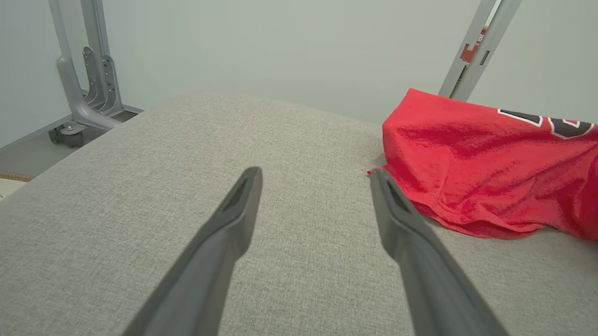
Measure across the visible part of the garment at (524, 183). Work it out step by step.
Physical size ~ 13.2 cm
Opposite edges: (514, 238), (538, 115)
Size in the image = sqrt((538 - 514)**2 + (238 - 115)**2) = 125 px
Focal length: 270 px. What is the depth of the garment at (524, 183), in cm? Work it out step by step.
Depth = focal length * physical size / size in the image = 270 * 13.2 / 125 = 28.5 cm
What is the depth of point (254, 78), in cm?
76.5
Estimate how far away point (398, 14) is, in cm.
62.2
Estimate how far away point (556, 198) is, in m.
0.296
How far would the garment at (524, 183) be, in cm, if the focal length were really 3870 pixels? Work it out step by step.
Depth = focal length * physical size / size in the image = 3870 * 13.2 / 125 = 408.7 cm
